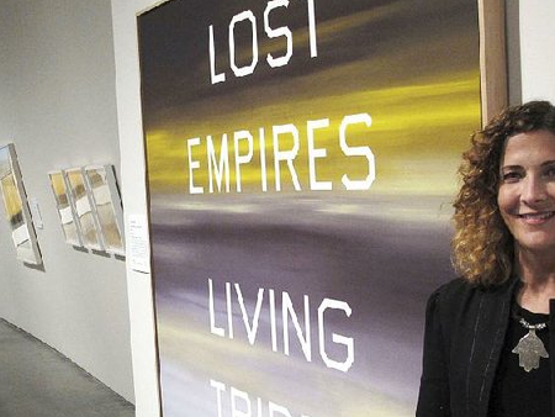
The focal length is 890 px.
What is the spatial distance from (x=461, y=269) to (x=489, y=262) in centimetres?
10

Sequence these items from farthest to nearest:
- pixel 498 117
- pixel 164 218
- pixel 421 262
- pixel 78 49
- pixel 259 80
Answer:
pixel 78 49 → pixel 164 218 → pixel 259 80 → pixel 421 262 → pixel 498 117

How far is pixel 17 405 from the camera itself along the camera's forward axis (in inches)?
315

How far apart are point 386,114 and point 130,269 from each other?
2.09 meters

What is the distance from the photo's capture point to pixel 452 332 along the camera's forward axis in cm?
197

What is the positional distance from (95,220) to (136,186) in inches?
148

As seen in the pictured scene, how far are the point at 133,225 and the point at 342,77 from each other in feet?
5.87

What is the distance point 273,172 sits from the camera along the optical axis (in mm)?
3008

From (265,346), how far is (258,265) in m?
0.28

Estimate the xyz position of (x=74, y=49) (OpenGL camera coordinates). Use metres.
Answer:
(-1.75, 1.36, -7.71)

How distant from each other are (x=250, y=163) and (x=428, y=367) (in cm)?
127

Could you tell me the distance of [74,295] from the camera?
9148 millimetres

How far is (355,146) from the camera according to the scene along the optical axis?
2608 millimetres

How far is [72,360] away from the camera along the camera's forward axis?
9646 mm

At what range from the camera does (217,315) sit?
3.38 meters

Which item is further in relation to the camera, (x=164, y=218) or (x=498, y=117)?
(x=164, y=218)

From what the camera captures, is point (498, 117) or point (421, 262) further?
point (421, 262)

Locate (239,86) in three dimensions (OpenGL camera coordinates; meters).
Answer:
(-0.13, 0.42, -3.14)

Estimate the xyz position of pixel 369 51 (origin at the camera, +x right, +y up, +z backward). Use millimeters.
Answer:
(254, 435, -2531)

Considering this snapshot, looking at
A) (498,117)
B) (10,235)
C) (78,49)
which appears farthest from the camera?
(10,235)

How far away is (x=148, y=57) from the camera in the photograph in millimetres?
3782

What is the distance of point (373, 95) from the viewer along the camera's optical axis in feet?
8.30
